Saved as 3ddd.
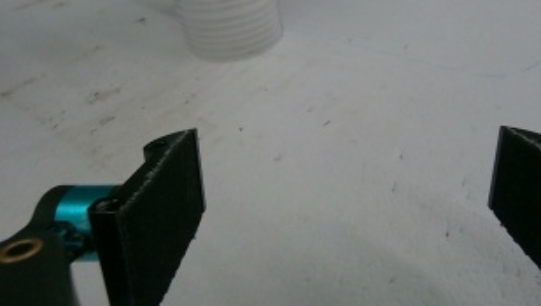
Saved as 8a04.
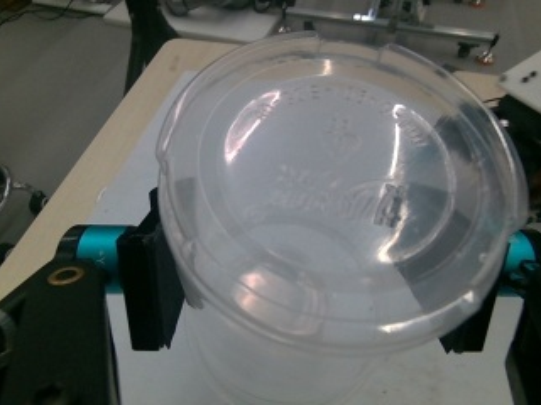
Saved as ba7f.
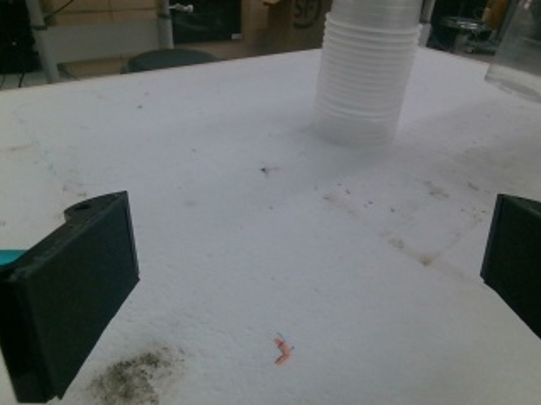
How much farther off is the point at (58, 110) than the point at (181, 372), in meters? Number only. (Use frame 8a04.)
1.157
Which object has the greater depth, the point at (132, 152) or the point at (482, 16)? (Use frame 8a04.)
point at (482, 16)
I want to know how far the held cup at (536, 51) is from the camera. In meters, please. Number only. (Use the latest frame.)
0.251
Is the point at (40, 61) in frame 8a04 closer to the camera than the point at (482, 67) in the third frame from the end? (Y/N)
N
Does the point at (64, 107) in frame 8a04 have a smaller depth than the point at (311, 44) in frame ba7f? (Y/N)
Y
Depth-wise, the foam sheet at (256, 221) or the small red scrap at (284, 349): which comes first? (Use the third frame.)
small red scrap
